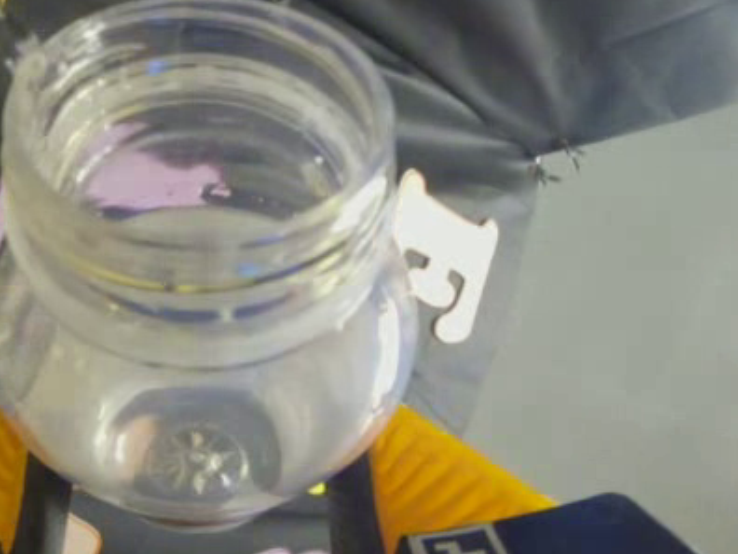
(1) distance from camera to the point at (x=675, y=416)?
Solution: 124.4 centimeters
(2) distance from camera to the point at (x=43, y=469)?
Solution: 10.0 centimeters
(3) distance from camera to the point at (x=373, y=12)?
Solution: 88.8 centimeters
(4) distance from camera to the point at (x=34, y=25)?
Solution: 68.9 centimeters
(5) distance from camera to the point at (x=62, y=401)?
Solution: 9.0 centimeters
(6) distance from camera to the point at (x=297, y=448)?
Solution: 10.1 centimeters
